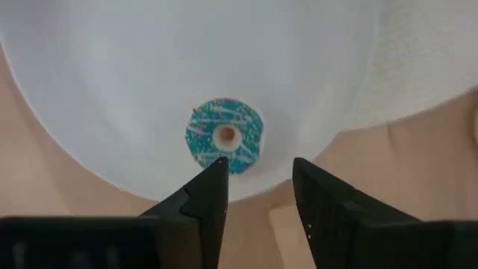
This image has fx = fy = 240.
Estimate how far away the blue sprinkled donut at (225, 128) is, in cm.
13.8
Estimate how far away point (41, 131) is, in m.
0.164
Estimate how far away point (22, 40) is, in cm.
13.5
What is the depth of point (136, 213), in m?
0.177
